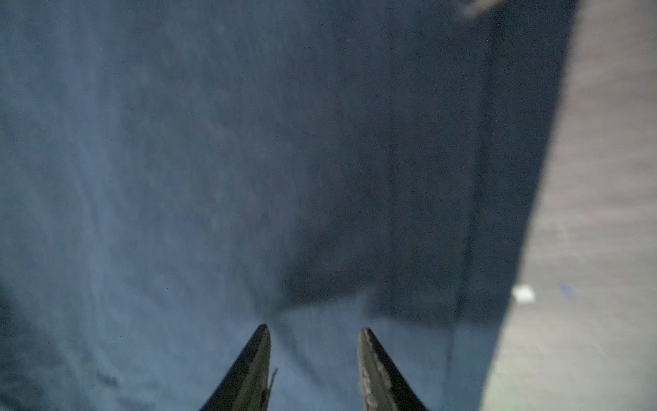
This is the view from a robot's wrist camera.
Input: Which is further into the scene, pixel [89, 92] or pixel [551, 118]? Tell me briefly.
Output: Out of pixel [89, 92] and pixel [551, 118], the one further from the camera is pixel [89, 92].
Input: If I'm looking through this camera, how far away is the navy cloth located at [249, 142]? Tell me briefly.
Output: Looking through the camera, the navy cloth located at [249, 142] is about 9 centimeters away.
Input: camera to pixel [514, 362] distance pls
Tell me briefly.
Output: The estimated depth of pixel [514, 362] from the camera is 10 centimeters.
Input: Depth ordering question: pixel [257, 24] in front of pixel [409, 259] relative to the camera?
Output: yep
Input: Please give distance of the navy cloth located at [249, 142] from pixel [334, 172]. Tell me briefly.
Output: The straight-line distance between the navy cloth located at [249, 142] and pixel [334, 172] is 3 centimeters.
